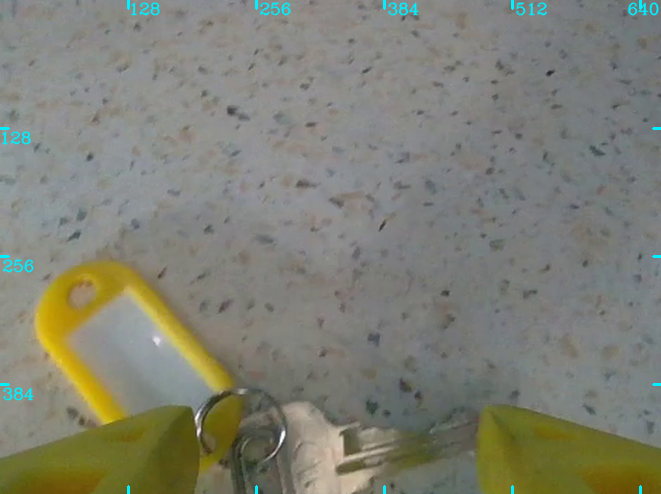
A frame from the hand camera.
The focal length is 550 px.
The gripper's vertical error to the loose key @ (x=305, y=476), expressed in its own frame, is 0.6 inches down.
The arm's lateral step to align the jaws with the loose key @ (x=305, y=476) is 0.2 inches left.
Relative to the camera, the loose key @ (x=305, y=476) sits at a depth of 4.0 inches.
